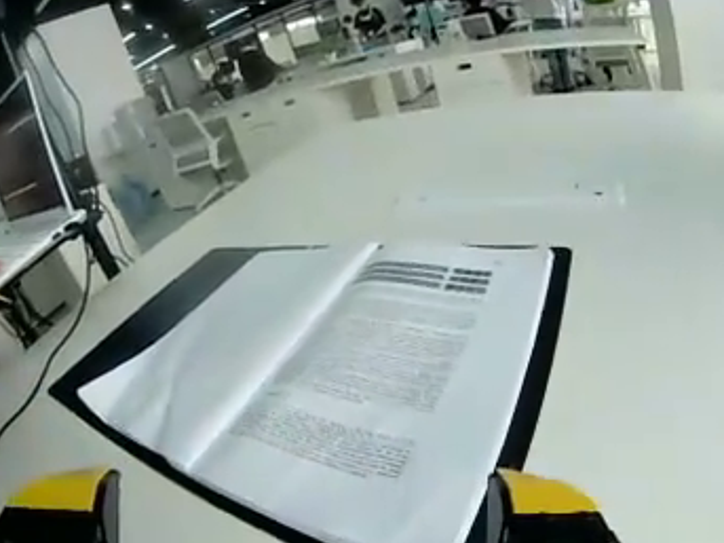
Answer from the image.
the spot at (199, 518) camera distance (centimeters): 24
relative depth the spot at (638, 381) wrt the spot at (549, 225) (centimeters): -20
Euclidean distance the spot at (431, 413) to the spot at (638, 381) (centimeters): 14
